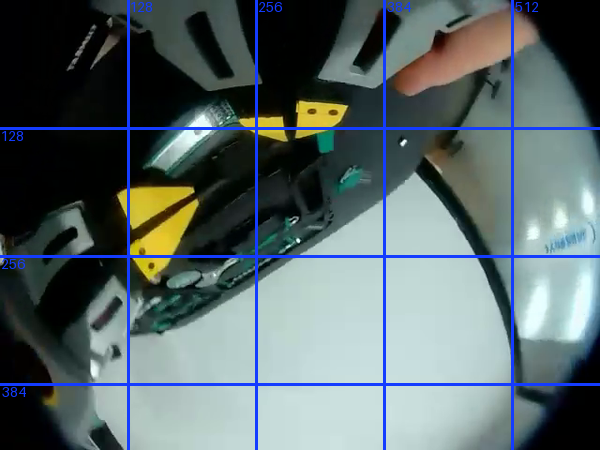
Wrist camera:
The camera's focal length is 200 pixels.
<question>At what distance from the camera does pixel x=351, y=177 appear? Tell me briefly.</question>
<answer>The camera sees pixel x=351, y=177 at a depth of 0.359 m.</answer>
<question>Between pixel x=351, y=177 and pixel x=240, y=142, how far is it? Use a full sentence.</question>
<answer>The actual distance between pixel x=240, y=142 and pixel x=351, y=177 is close to 0.279 m.</answer>
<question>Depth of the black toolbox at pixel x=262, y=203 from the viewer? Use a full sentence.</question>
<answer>The distance from the camera to the black toolbox at pixel x=262, y=203 is 0.202 m.</answer>
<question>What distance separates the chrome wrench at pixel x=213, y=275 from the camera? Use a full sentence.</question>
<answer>The estimated depth of the chrome wrench at pixel x=213, y=275 from the camera is 0.288 m.</answer>
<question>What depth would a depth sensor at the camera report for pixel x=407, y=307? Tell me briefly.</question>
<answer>The range from the camera to pixel x=407, y=307 is 0.564 m.</answer>
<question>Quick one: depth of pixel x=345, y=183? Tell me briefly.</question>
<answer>The z-distance from the camera to pixel x=345, y=183 is 0.364 m.</answer>
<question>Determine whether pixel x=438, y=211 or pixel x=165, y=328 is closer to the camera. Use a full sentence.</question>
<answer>In this photo, of pixel x=438, y=211 and pixel x=165, y=328, the one closer to the camera is pixel x=165, y=328.</answer>
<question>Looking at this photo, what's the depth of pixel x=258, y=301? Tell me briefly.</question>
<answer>The z-distance from the camera to pixel x=258, y=301 is 0.667 m.</answer>
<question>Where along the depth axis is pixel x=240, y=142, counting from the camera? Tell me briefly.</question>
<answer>The depth at pixel x=240, y=142 is 0.122 m.</answer>
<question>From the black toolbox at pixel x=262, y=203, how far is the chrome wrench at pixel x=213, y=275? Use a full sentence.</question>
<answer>The real-world distance between the black toolbox at pixel x=262, y=203 and the chrome wrench at pixel x=213, y=275 is approximately 0.163 m.</answer>
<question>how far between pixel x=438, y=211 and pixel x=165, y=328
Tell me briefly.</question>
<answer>Pixel x=438, y=211 and pixel x=165, y=328 sit about 1.015 m from each other.</answer>
